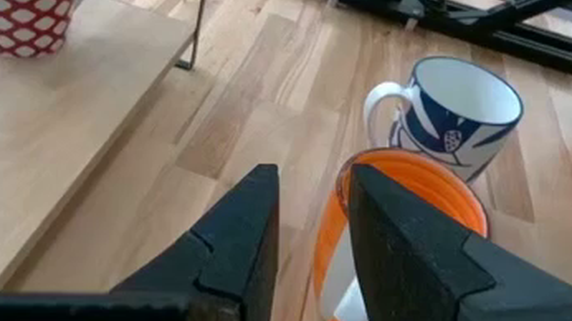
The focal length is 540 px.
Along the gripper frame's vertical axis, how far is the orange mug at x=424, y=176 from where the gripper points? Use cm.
Shift 10.2 cm down.
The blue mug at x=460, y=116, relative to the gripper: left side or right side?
The blue mug at x=460, y=116? right.
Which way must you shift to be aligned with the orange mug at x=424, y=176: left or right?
I'm going with right.
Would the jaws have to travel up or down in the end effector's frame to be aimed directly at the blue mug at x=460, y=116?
It's down in the gripper's frame.
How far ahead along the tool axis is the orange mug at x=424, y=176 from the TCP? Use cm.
Looks like 19.5 cm.
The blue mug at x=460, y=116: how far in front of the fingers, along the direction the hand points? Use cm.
Looks like 24.8 cm.
